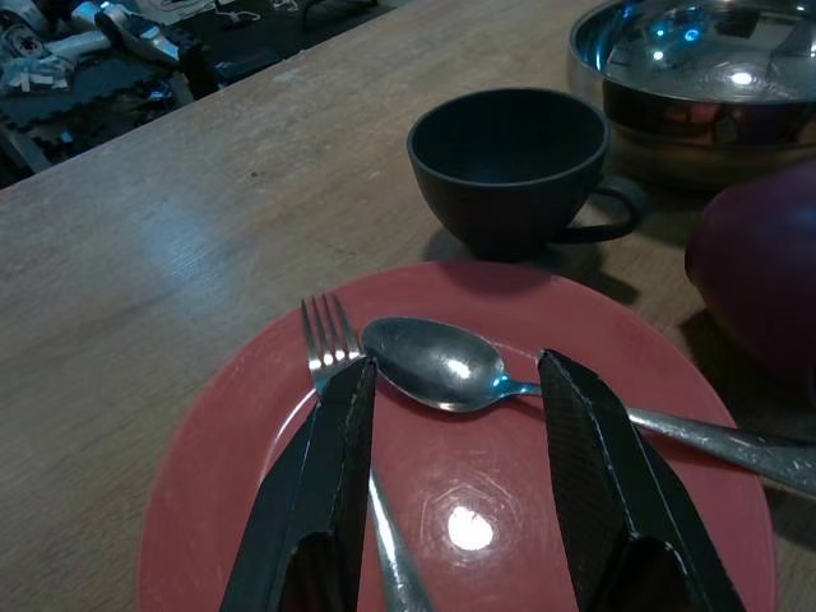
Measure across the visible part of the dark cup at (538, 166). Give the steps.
Real span ≈ 8.5 cm
Opposite edges: (422, 192), (604, 152)
Span in pixels = √((604 - 422)² + (192 - 152)²) = 186 px
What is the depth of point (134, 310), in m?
0.302
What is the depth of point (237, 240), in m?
0.335
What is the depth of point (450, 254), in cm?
29.5
